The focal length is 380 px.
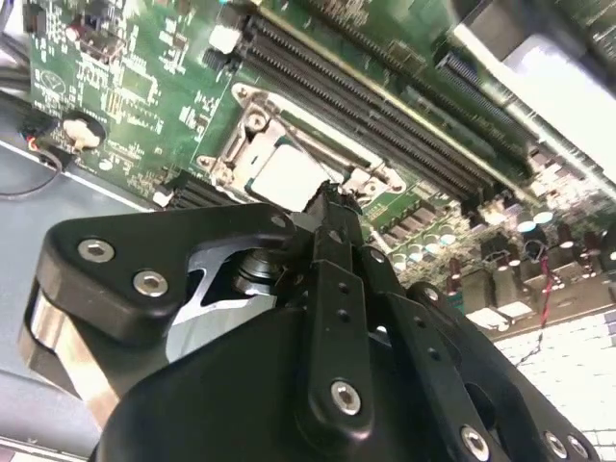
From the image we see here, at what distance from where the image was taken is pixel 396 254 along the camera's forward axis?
0.827 ft

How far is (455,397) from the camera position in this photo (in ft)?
0.23

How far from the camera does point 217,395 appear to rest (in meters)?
0.06

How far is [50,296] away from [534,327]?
0.24 meters

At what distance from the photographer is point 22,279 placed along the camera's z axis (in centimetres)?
20.3

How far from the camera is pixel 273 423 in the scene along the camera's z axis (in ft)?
0.20

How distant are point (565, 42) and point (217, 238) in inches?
3.50

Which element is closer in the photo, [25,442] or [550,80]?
[550,80]

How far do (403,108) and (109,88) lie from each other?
0.488 ft

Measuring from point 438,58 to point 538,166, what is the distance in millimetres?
78

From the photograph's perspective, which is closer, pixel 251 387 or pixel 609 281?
pixel 251 387

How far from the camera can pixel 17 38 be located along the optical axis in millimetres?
196

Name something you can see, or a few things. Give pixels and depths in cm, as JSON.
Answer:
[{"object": "cpu cover", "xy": [252, 119], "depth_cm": 18.1}]

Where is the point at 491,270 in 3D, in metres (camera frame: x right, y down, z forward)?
(0.120, 0.027, 0.247)

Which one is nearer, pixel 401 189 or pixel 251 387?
pixel 251 387

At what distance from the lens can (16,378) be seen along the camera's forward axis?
0.598ft

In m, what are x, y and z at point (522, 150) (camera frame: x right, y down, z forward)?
(0.100, -0.036, 0.175)

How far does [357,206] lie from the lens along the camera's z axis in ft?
0.50
